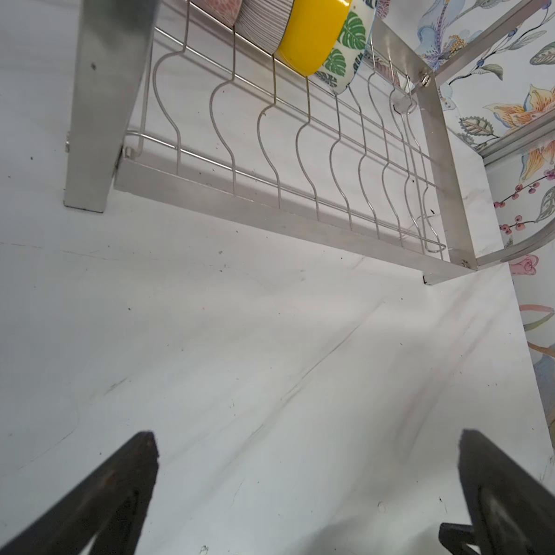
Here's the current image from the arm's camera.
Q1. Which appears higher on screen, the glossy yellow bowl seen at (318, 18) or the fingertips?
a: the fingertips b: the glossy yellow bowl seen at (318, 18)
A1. b

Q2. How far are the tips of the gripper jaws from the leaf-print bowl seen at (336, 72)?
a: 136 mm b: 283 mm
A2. b

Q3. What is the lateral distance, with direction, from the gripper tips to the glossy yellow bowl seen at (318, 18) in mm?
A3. right 7 mm

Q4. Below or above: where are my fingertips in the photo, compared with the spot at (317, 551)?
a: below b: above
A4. b

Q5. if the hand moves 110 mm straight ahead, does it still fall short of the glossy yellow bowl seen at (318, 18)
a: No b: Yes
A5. b

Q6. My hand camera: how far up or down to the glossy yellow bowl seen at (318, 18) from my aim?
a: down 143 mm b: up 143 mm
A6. b

